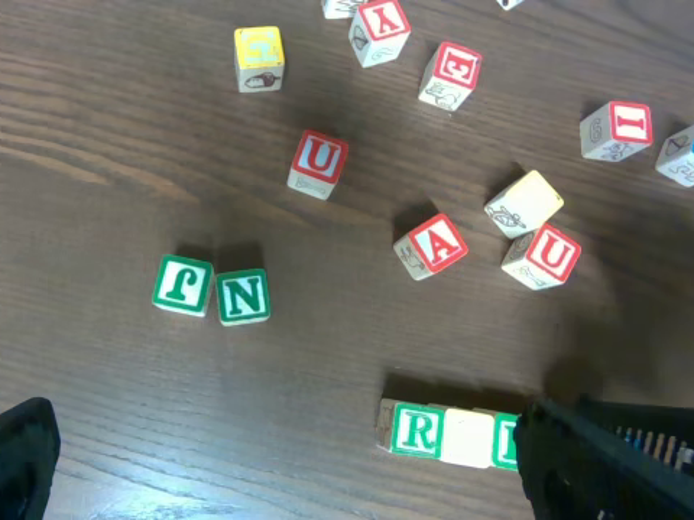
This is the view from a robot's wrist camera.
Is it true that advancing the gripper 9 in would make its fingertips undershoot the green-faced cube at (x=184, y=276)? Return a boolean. false
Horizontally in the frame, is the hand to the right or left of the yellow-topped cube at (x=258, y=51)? right
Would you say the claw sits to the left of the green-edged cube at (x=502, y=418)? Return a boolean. true
